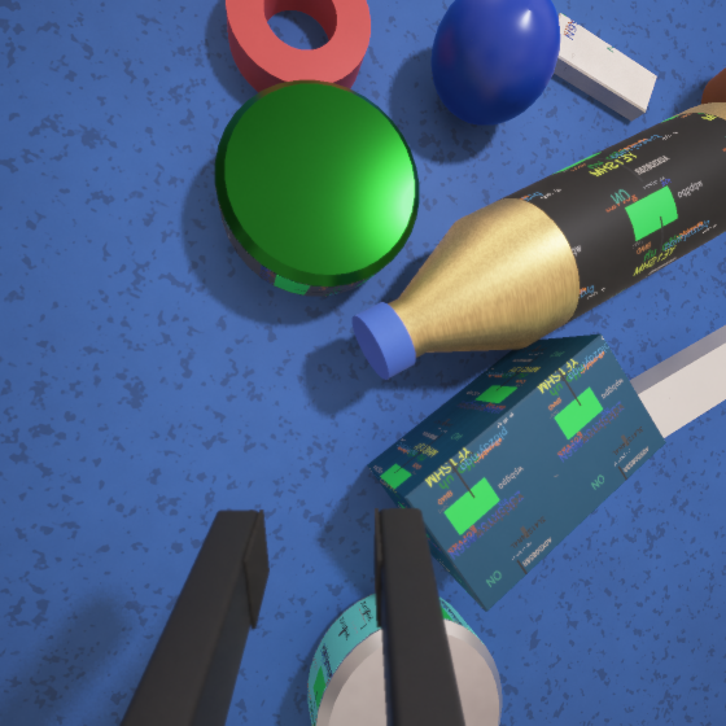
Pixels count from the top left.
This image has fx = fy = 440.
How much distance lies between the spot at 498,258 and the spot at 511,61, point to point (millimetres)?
85 millimetres
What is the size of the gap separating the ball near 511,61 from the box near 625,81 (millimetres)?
23 millimetres
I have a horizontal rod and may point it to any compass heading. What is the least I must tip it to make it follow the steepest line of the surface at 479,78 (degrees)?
63 deg
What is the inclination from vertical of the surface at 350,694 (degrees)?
90 deg
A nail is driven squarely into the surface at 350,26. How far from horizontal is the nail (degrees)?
90 deg
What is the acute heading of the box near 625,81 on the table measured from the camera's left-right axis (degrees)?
21 deg
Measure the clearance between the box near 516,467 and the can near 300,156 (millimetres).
73 millimetres
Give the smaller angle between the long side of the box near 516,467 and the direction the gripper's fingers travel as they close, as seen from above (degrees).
35 deg
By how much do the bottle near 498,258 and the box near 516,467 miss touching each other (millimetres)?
6 millimetres
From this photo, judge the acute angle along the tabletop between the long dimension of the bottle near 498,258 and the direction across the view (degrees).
27 deg
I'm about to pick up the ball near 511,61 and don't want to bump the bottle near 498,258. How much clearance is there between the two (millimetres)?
32 millimetres
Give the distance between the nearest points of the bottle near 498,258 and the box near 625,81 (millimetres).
17 millimetres
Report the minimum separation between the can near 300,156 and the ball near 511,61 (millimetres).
34 millimetres
